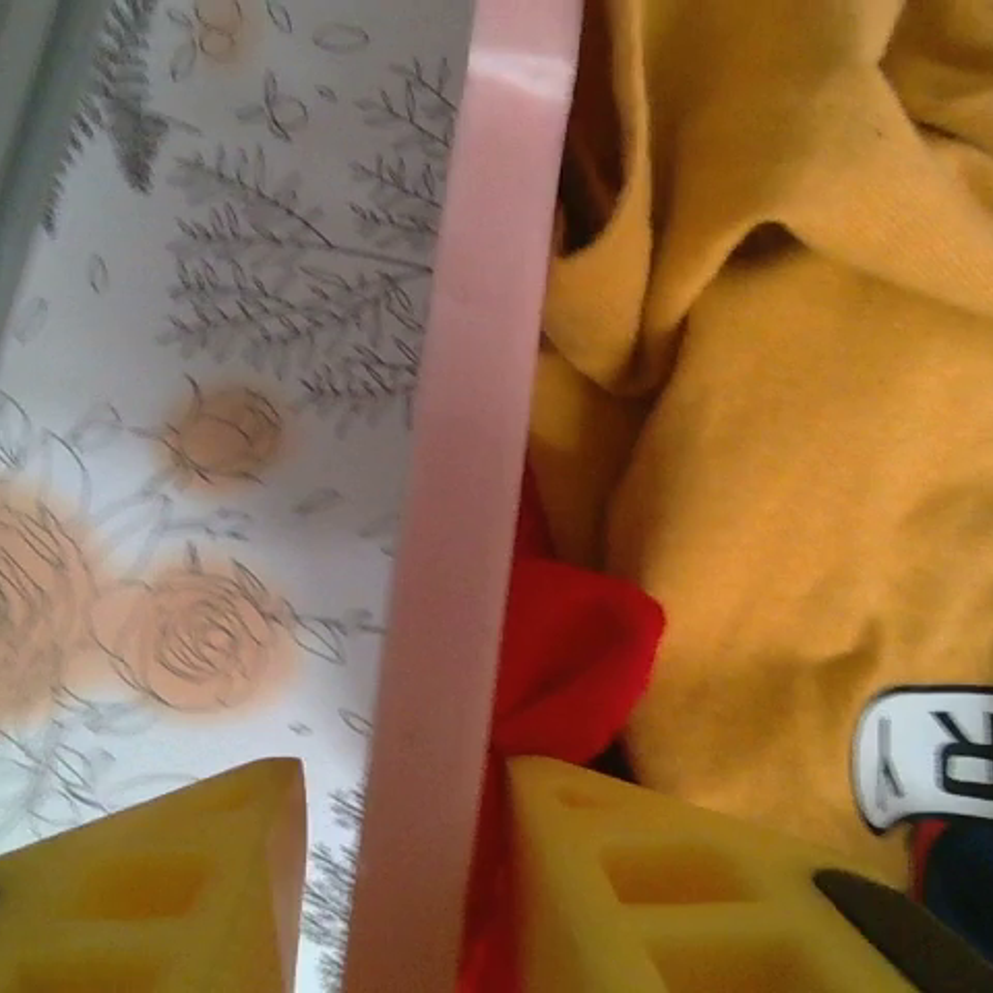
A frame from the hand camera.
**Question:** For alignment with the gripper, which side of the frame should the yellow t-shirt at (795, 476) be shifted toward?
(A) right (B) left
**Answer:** B

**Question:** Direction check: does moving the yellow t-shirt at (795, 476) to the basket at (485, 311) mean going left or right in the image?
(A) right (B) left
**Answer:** B

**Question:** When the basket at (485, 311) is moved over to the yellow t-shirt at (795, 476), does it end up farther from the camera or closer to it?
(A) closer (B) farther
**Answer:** B

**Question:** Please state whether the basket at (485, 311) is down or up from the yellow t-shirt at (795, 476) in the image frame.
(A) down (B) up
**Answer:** B

